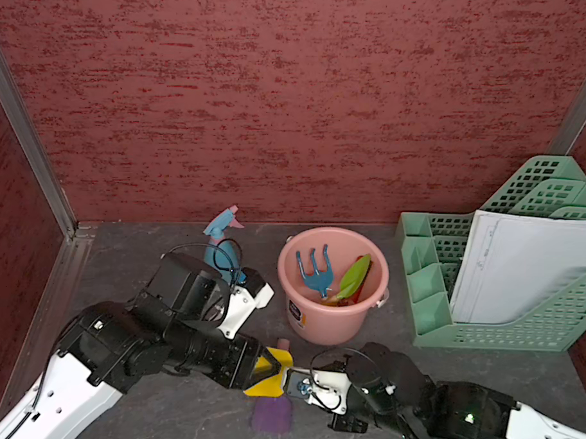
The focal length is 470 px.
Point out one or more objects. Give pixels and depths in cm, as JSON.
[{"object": "green plastic file organizer", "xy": [434, 244], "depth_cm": 108.6}]
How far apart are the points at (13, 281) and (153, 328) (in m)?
0.69
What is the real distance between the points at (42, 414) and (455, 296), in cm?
80.0
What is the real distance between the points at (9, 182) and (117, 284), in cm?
31.6
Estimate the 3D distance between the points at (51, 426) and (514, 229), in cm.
80.6
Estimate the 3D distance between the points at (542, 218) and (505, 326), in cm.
23.0
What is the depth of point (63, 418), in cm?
41.5
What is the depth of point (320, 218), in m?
1.26
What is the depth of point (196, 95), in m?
0.97
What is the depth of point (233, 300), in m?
0.59
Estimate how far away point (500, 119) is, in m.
1.03
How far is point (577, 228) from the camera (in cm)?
85.1
